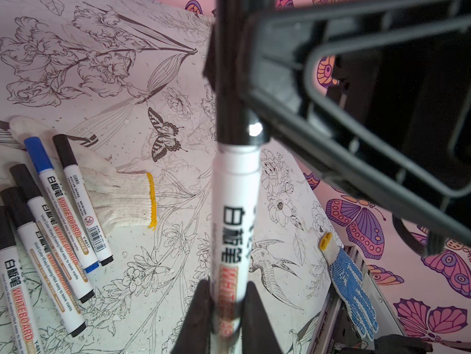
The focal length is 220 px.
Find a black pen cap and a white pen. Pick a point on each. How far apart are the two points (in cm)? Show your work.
Black pen cap: pixel (19, 211), depth ≈ 19.6 cm
White pen: pixel (60, 141), depth ≈ 23.2 cm
Offset across the image ≈ 6.4 cm
Depth offset = 23.2 - 19.6 = 3.6 cm
Total distance = √(offset across the image² + depth offset²) = √(6.4² + 3.6²) = 7.3 cm
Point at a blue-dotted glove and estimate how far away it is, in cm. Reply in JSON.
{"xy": [346, 276], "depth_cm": 51.8}
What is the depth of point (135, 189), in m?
0.280
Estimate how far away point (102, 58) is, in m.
0.337
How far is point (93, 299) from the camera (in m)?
0.220
